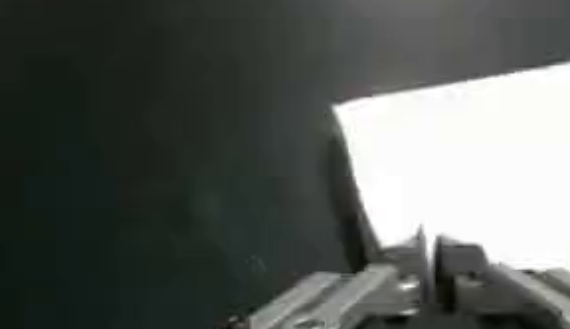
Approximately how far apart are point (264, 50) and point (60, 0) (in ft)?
0.54

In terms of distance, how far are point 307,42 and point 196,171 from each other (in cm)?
11.2

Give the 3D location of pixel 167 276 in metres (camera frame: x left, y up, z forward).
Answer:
(0.046, -0.045, 0.286)

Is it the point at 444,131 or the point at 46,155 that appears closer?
the point at 444,131

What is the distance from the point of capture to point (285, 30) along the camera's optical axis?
0.40 meters

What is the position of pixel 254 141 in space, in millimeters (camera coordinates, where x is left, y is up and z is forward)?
(14, 12, 334)

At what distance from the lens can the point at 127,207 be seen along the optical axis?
0.32 meters

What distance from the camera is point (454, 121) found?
0.29 metres

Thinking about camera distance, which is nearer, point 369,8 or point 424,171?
point 424,171

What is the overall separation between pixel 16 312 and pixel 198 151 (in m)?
0.10

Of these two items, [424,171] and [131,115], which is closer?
[424,171]

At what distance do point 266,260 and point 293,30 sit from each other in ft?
0.56

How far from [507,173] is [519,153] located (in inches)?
0.55

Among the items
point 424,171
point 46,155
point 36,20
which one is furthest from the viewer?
point 36,20

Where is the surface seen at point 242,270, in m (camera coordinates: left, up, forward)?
(0.016, -0.043, 0.281)

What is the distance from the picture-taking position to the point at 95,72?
0.40 meters

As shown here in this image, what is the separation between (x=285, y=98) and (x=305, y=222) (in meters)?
0.09

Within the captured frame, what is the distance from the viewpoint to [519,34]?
36.1 cm

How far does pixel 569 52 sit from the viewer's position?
34.1cm

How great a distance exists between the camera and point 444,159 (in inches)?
10.79

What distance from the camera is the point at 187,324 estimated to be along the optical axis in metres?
0.27

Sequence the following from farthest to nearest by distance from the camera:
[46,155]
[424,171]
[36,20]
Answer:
1. [36,20]
2. [46,155]
3. [424,171]

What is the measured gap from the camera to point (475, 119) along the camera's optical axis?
0.29 m
